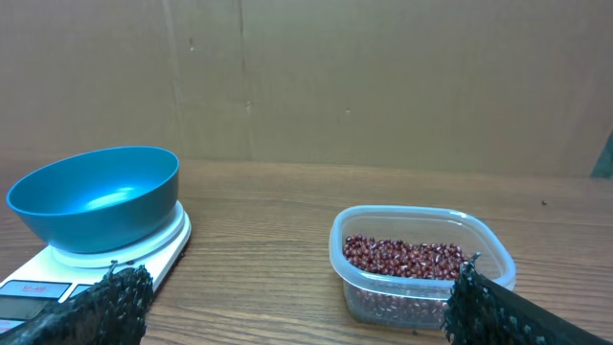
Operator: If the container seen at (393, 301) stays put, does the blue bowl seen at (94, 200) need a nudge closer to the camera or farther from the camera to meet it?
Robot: Closer
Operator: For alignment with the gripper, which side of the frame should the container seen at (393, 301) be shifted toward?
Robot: Left
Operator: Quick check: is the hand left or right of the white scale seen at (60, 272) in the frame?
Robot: Right
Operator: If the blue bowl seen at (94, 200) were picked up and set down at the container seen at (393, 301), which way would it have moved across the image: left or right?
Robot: Right
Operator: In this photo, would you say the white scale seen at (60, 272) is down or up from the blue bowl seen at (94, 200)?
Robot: Down
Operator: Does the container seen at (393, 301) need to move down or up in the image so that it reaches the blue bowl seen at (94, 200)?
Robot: Up
